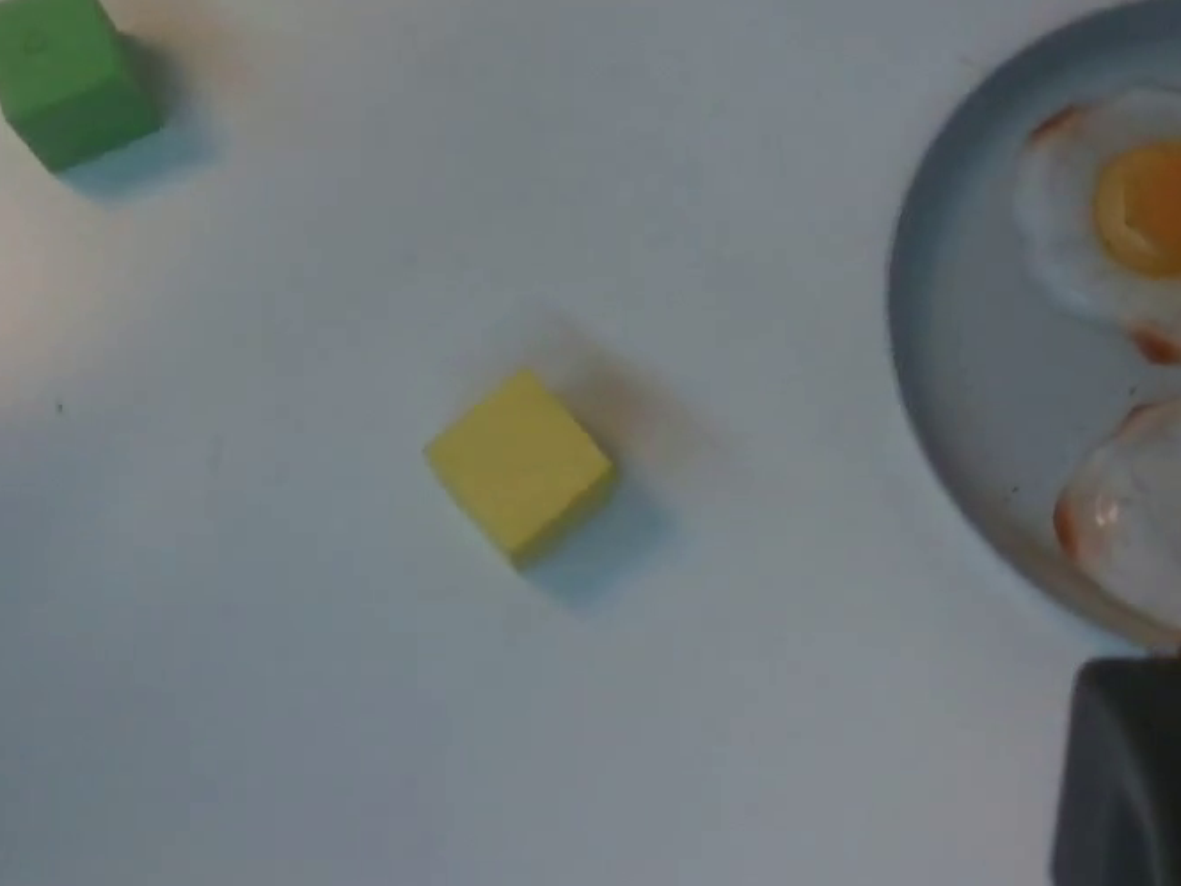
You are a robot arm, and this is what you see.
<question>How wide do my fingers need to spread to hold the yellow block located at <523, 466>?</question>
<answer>About 1.4 inches.</answer>
